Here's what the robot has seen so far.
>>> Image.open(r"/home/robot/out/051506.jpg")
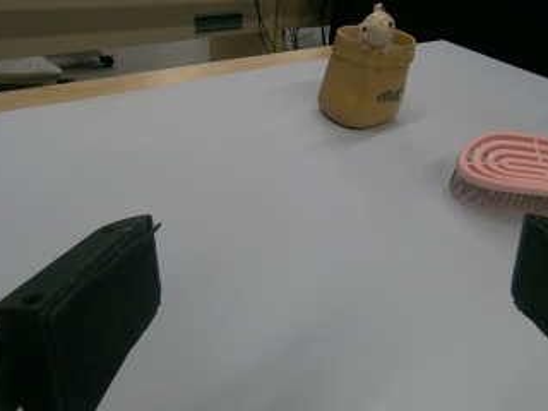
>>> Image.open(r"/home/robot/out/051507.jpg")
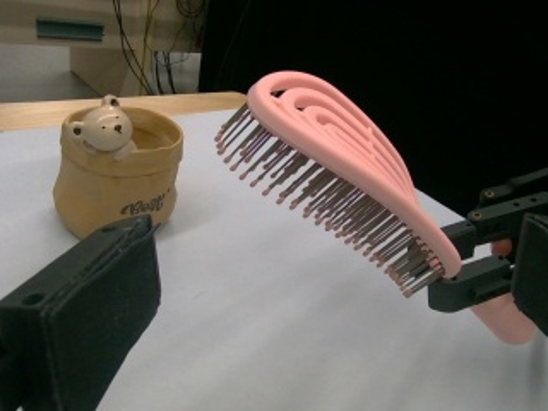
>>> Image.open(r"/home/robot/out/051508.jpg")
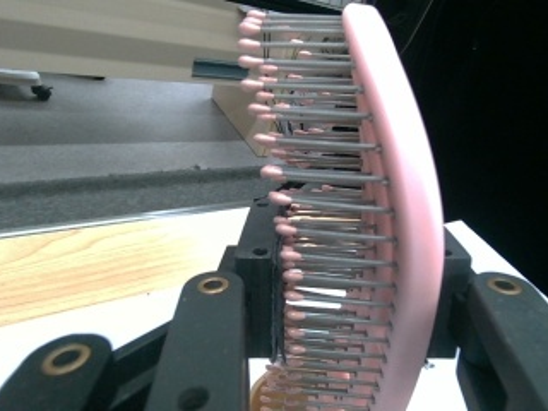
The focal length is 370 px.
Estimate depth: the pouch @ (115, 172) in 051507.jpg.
9.6 inches.
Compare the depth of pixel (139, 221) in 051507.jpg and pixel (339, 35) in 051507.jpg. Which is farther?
Pixel (339, 35) in 051507.jpg.
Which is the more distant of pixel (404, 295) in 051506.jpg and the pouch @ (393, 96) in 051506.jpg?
The pouch @ (393, 96) in 051506.jpg.
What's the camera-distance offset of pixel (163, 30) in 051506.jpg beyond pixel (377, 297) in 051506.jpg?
47.5 inches.
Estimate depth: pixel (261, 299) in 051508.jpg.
3.3 inches.
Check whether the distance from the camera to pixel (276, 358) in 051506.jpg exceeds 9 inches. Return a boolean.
False
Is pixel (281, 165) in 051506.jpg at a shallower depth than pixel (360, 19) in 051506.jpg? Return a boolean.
True
